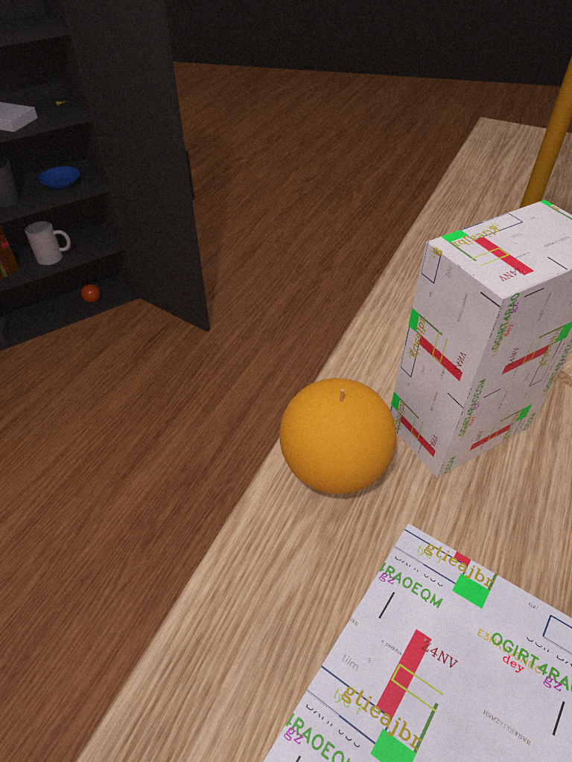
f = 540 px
Please report the distance between the lens and the surface at column 293, row 149. I need it in cm.
251.0 cm

Is the box seen at column 485, row 335 more than 10 cm from where the picture was taken? Answer yes or no.
yes

Depth to the surface at column 121, row 231, please. I need it in cm.
158.1 cm

Which is nearest the camera out of the surface at column 571, row 504 and the surface at column 227, row 274?
the surface at column 571, row 504

Between the surface at column 138, row 120 and the surface at column 284, row 416, which is at greater depth?
the surface at column 138, row 120

In the actual world, the surface at column 121, row 231 is how far from the box seen at column 485, row 335? I need it in cm.
146.7 cm

Could you estimate how far the surface at column 428, row 600 is from the camera? I need it in cm.
34.4 cm

The surface at column 428, row 600 from the surface at column 293, row 149, distance? I need it in cm.
248.4 cm

